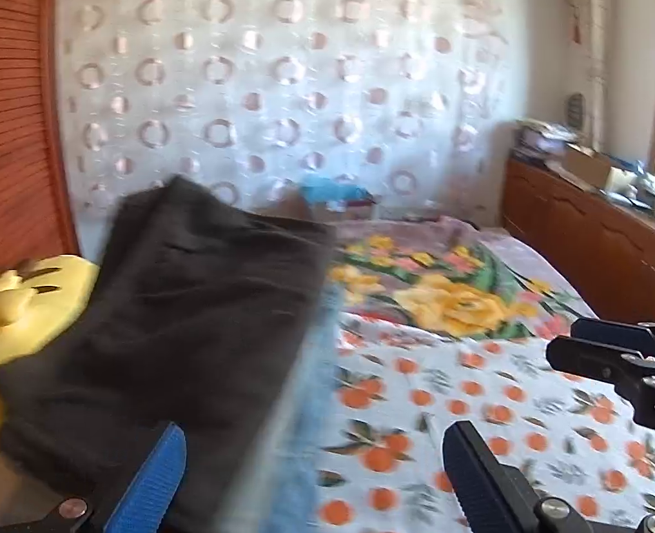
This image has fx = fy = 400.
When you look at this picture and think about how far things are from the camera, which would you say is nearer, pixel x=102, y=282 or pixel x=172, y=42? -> Pixel x=102, y=282.
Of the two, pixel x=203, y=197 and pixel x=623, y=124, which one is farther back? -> Pixel x=623, y=124.
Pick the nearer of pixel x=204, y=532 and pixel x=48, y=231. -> Pixel x=204, y=532.
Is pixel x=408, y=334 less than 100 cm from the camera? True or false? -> True.
